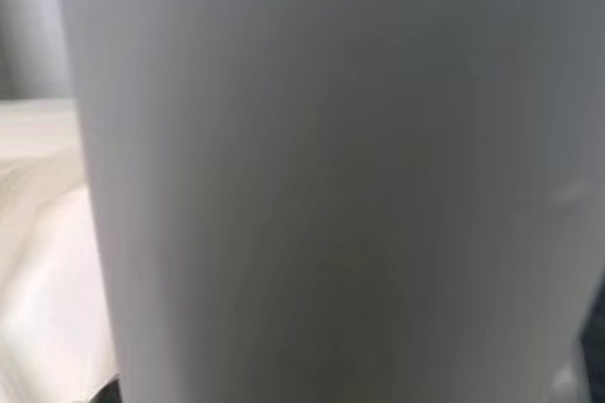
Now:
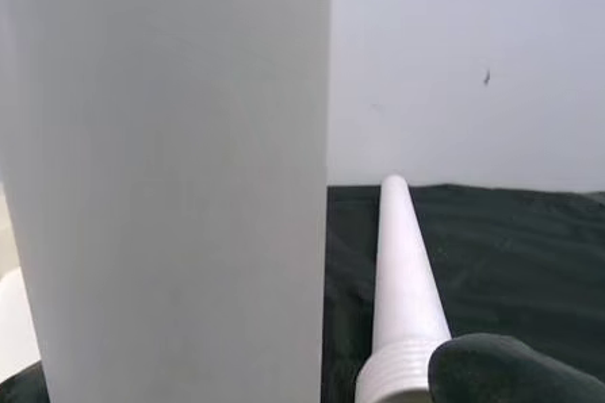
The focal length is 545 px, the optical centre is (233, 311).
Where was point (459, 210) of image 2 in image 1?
hidden
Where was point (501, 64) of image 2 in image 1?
out of view
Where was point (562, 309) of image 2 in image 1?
out of view
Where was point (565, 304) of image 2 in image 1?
out of view
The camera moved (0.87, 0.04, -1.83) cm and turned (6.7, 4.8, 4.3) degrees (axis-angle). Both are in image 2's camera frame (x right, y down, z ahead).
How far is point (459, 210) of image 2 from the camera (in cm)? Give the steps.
In image 1: hidden, so can't triangulate
Estimated depth ≈ 47.5 cm
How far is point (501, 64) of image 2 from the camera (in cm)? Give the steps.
In image 1: out of view, so can't triangulate
Estimated depth ≈ 50.1 cm
